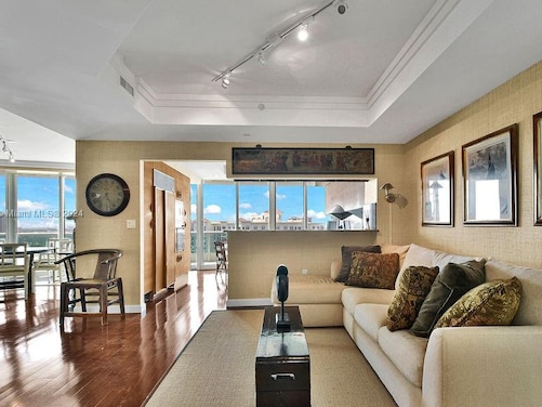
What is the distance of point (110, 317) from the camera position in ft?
15.5

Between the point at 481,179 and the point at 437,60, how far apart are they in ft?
4.30

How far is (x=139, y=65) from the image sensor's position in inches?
136

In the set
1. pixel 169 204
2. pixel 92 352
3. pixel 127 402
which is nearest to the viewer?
pixel 127 402

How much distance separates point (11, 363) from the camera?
324cm

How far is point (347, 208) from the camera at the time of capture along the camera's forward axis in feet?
18.8

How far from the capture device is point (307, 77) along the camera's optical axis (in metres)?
3.68

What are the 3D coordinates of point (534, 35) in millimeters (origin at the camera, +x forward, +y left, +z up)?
(2158, -1686, 1072)

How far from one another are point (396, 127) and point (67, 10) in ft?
11.5

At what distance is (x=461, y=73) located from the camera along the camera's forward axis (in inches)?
107

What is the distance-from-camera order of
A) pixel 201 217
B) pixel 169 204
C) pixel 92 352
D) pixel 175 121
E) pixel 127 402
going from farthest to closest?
pixel 201 217
pixel 169 204
pixel 175 121
pixel 92 352
pixel 127 402

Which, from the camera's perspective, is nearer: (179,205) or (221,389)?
(221,389)

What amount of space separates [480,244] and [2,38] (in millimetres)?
4099

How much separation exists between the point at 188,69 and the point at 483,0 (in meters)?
2.59

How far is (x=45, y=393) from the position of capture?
265 cm

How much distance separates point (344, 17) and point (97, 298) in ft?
15.6

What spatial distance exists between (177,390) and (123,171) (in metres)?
3.38

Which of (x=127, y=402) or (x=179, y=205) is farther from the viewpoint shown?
(x=179, y=205)

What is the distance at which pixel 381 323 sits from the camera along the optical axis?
8.75 ft

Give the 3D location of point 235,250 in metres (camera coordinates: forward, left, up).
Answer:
(5.25, 0.53, -0.72)

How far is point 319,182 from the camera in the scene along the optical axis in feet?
19.3

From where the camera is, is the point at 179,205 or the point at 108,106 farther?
the point at 179,205

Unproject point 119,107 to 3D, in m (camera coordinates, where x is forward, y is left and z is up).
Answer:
(3.71, 1.56, 0.99)
